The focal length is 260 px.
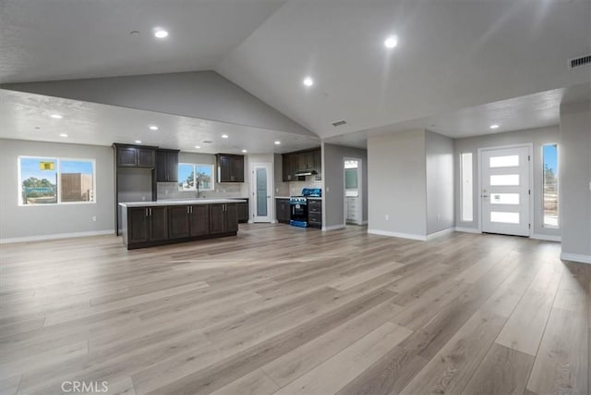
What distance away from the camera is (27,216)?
611cm

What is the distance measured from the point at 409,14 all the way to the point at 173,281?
422cm

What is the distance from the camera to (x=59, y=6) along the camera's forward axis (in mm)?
2203

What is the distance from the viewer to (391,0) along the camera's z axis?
9.25ft

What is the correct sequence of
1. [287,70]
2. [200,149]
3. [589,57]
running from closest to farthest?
[589,57] < [287,70] < [200,149]

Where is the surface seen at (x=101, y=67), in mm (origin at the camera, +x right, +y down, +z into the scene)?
(-2536, -1699, 3418)

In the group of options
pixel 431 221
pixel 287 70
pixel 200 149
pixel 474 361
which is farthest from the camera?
pixel 200 149

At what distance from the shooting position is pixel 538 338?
1.99 metres

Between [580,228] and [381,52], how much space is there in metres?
3.92

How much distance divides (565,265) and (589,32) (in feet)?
9.73

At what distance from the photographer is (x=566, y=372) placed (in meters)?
1.62

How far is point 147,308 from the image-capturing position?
8.42ft

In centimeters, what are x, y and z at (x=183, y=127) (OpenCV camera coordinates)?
(-219, -137, 511)

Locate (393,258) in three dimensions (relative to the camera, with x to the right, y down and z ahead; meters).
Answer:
(1.58, 0.98, 4.20)

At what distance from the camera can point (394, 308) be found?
2498 millimetres

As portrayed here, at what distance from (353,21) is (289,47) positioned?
1017 millimetres

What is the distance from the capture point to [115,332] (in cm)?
213

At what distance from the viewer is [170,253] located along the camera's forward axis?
476cm

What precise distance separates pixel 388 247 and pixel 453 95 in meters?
2.75

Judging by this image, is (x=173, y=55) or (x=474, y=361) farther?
(x=173, y=55)

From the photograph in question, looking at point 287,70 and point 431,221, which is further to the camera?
point 431,221

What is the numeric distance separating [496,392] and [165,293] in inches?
117
